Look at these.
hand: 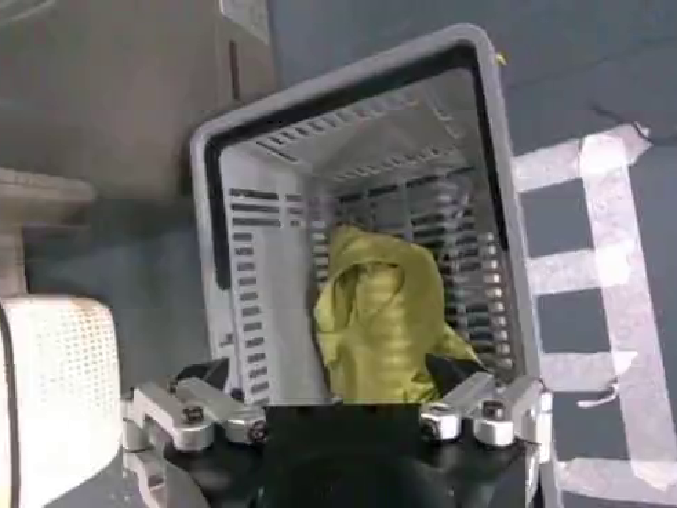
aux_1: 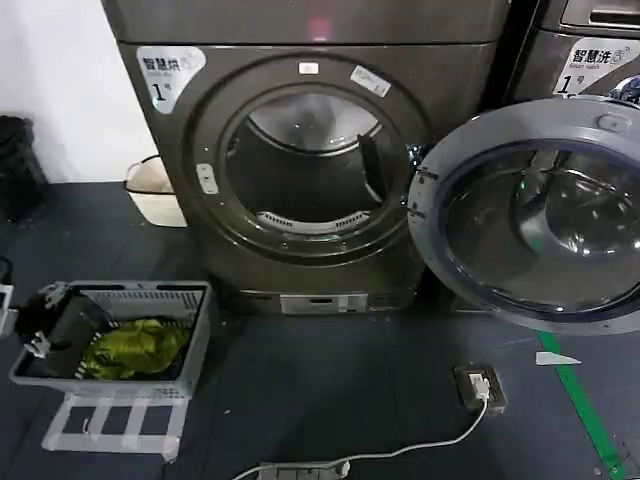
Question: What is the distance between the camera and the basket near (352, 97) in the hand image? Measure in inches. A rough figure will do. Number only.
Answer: 16

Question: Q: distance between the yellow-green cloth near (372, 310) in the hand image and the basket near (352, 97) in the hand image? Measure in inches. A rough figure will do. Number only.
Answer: 9

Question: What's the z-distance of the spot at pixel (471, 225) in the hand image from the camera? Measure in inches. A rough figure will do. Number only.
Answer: 21

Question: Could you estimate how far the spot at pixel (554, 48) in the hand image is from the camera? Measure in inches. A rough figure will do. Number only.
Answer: 21

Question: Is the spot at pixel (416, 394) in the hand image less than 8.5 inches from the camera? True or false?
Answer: false

